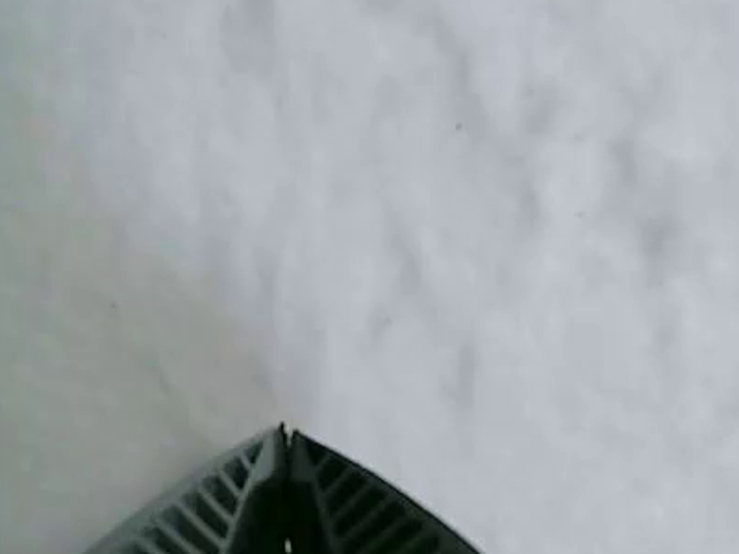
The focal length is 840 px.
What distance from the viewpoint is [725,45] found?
0.383 ft

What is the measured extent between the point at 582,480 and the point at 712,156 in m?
0.050

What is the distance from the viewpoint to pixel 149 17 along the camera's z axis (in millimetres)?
123

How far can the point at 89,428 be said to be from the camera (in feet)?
0.438

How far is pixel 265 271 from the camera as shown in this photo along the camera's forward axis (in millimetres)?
127

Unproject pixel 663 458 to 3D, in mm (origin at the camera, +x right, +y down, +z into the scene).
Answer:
(43, 26, 125)

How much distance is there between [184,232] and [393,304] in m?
0.034

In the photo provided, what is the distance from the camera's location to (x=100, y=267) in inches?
5.10

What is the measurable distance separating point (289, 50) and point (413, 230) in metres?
0.032

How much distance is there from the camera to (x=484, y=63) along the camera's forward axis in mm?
119

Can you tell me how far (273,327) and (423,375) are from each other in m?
0.024

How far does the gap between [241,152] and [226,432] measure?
44 millimetres

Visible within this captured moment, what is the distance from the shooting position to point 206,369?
0.427ft

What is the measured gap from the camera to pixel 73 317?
0.131 meters

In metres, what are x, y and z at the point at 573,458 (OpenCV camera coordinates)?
(0.030, 0.027, 0.127)

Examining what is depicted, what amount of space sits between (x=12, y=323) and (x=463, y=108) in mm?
78

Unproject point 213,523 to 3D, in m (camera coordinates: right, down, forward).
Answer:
(-0.019, 0.030, 0.103)

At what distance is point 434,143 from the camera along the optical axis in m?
0.122
